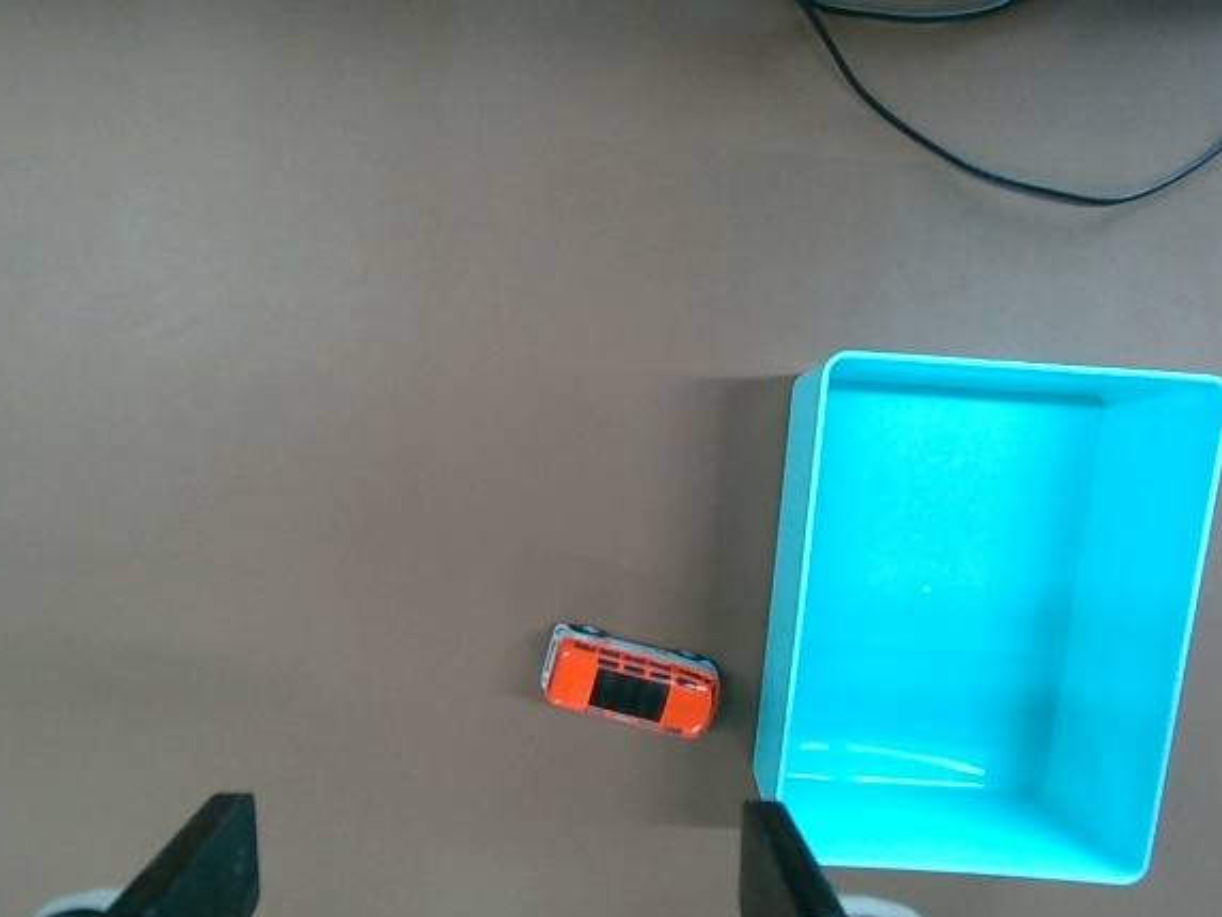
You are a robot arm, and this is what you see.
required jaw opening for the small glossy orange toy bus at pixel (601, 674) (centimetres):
5.5
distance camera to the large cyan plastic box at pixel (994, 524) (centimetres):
58.4
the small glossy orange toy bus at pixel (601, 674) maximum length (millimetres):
119
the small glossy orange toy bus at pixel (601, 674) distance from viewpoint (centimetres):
55.5
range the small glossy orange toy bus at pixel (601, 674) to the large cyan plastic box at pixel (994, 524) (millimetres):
299
